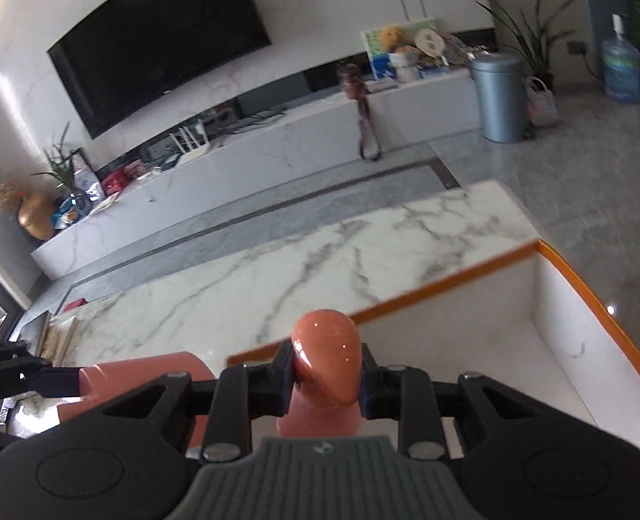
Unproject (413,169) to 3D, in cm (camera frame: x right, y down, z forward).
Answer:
(41.1, -40.4, 147.8)

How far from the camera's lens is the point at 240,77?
5.431ft

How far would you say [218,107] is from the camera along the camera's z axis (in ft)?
5.84

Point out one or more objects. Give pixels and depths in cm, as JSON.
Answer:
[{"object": "orange-rimmed box", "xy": [591, 336], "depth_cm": 20.4}, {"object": "pink bottle", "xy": [326, 360], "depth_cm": 10.9}]

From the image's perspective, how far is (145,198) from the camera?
180.7 cm

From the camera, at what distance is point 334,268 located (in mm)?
511

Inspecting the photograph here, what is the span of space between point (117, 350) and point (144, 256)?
1383mm

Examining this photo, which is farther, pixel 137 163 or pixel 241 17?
pixel 137 163

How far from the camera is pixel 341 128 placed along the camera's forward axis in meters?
1.62

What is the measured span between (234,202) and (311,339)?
1.82 meters

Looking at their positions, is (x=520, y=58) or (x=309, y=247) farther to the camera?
(x=520, y=58)

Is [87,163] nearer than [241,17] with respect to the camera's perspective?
No

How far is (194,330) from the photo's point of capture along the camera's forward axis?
513 millimetres

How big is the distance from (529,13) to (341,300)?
6.594ft

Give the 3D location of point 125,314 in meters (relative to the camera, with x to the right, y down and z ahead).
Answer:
(-0.392, 0.109, 0.622)

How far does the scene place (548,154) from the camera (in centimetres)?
123.9

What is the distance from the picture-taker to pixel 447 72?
1480 millimetres

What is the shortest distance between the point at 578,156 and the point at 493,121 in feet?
1.43
